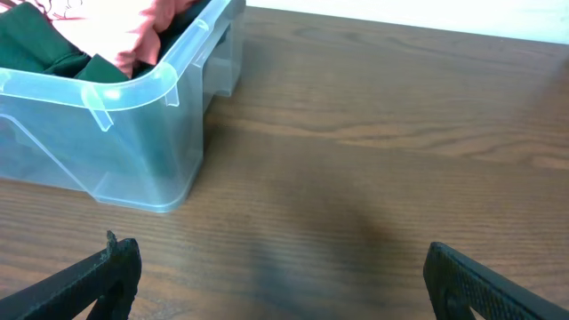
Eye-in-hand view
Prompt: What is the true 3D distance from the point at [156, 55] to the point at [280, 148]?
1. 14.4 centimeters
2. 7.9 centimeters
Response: 1.

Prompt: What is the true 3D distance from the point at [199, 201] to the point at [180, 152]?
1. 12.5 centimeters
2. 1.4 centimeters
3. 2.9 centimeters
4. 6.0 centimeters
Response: 4.

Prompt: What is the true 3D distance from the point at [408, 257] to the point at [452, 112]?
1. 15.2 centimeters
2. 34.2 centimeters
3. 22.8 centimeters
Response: 3.

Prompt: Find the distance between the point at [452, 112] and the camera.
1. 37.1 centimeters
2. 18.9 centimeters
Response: 1.

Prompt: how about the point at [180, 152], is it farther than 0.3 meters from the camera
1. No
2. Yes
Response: 1.

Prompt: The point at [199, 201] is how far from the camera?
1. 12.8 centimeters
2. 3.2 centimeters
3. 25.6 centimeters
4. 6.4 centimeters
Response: 3.

